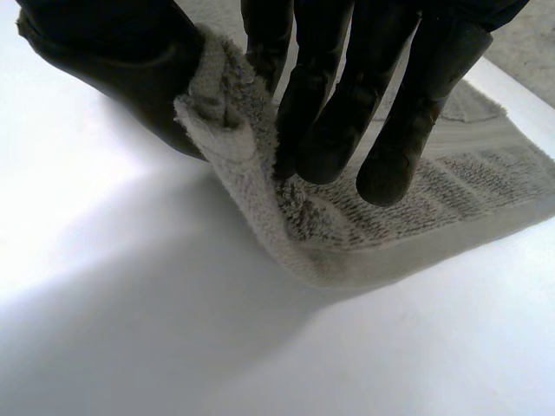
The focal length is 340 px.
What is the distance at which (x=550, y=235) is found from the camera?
0.287m

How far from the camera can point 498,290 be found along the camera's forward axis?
0.236 meters

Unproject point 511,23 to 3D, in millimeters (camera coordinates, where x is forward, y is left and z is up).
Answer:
(516, -361, 277)

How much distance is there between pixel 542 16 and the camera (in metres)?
0.491

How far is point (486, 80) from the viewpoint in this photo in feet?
1.628

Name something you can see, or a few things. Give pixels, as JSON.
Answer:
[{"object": "towel", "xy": [434, 191]}]

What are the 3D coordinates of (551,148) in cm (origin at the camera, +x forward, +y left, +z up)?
(42.7, -35.0, 7.1)

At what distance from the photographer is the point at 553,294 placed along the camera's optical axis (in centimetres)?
25.0

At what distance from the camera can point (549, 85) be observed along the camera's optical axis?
51.1cm

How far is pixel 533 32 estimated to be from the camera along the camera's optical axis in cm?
50.3

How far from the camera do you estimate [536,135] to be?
435 millimetres
